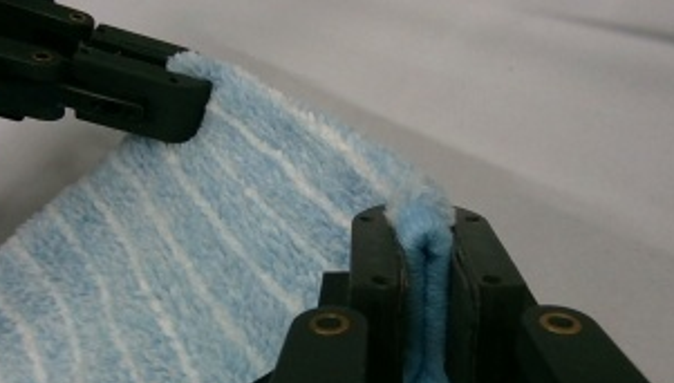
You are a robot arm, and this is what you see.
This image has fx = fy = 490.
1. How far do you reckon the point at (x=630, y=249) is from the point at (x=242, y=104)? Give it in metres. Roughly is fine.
~0.12m
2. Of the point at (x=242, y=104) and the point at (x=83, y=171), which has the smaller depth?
the point at (x=242, y=104)
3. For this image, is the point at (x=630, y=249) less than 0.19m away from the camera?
yes
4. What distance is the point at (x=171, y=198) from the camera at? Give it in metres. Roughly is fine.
~0.17m
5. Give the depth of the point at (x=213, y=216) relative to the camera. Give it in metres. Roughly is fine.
~0.14m
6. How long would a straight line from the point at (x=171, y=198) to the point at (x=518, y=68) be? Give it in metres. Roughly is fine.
~0.12m
